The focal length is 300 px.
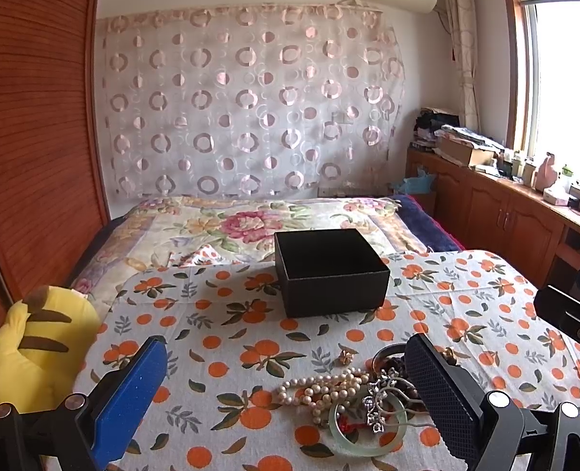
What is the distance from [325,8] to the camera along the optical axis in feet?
5.593

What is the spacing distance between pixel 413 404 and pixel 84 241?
1.230 meters

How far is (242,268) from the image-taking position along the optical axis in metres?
0.448

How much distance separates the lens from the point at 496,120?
5.412ft

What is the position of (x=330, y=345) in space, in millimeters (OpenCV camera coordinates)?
(45, 120, 307)

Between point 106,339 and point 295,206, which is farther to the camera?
point 295,206

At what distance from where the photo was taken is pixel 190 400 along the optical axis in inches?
9.27

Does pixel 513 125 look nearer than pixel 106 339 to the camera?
No

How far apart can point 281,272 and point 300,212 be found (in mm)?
1015

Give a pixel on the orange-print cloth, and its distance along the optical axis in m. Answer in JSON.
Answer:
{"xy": [238, 457], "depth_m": 0.186}

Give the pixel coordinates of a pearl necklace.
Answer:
[321, 392]

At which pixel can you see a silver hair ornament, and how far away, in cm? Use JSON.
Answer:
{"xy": [379, 402], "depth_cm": 22.1}

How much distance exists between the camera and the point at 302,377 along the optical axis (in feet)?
0.874

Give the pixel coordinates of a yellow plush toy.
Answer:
(31, 351)

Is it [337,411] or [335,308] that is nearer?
[337,411]

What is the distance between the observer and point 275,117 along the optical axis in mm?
2025

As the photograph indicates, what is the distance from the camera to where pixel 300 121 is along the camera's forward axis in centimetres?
206.6

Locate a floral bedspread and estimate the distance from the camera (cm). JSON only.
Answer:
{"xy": [248, 222], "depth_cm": 128.3}

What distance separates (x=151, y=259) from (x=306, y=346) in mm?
788

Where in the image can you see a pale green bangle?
(367, 438)

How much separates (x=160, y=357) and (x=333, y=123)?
221.4 cm

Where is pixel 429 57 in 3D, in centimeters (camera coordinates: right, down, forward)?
(114.8, -149.0, 193.5)

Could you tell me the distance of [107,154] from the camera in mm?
1902
